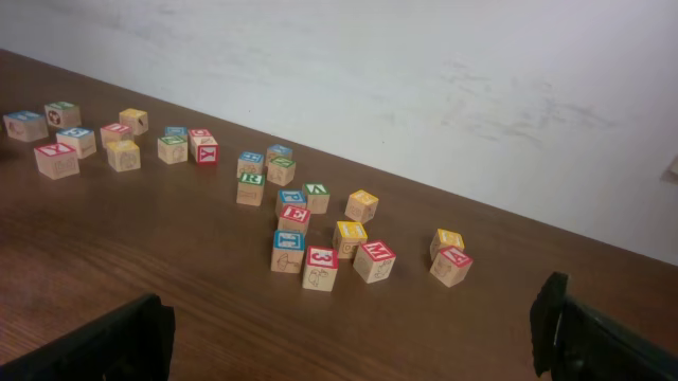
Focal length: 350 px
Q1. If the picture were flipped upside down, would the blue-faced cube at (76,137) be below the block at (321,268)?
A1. yes

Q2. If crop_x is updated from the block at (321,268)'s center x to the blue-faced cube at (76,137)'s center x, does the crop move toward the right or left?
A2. left

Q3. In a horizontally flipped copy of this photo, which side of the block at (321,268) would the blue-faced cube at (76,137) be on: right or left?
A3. right

